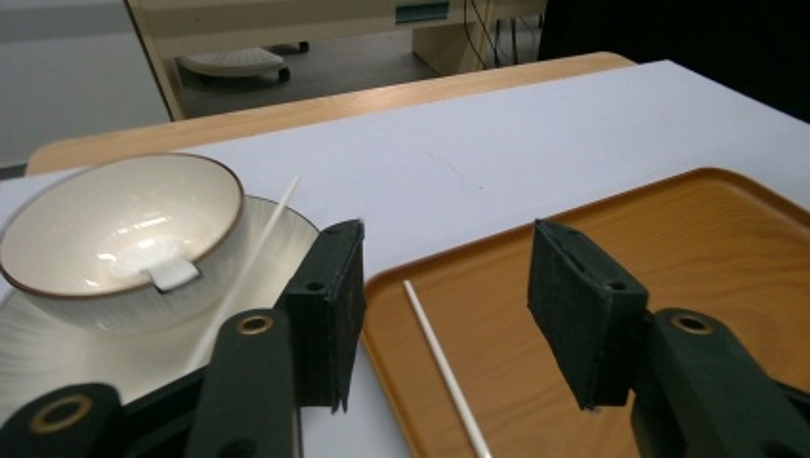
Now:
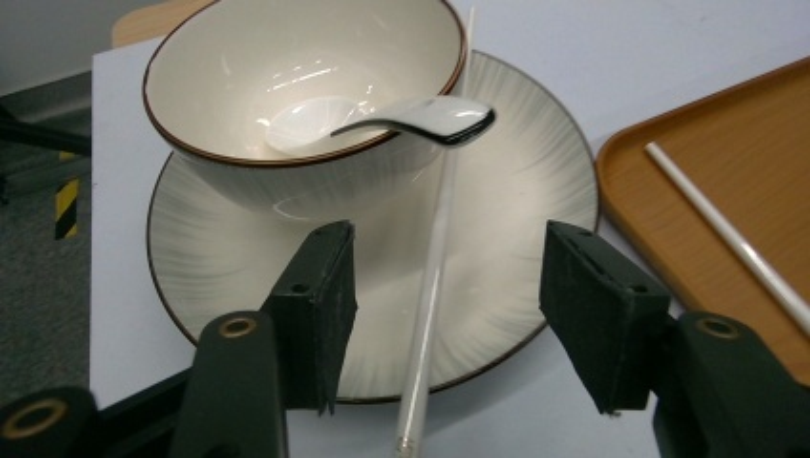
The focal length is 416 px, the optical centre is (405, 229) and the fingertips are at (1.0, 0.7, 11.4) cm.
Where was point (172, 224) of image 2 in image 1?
[8, 346]
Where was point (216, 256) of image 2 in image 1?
[52, 371]
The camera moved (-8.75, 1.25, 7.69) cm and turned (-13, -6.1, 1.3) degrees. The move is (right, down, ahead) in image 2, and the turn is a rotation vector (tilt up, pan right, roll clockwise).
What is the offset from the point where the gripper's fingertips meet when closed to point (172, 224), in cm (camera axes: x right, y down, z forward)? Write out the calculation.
Match in image 1: (8, 346)
Lens distortion: small
Corrected for the turn = (8, 346) rotated by (13, 6.1, -1.3) degrees = (98, 250)
Shift in x = 98 - 172 = -74 px
Pixels from centre = 98 - 405 = -307 px
Depth = (focal length * move right - pixels from centre * move ahead) / shift = (416 * (-8.75) - (-307) * 7.69) / (-74) = (-3640 - (-2360.83)) / (-74) = -1279.17 / (-74) = 17.3 cm
Right of the camera = (x - centre x) * depth / focal length = (172 - 405) * 17.3 / 416 = -9.7 cm
Down from the camera = (y - centre y) * depth / focal length = (224 - 229) * 17.3 / 416 = -0.2 cm
Offset = (right, down, depth) - fingertips = (-9.7, -0.2, 17.3) - (1.0, 0.7, 11.4) = (-10.7, -0.9, 5.9) cm
Between the fingers? no
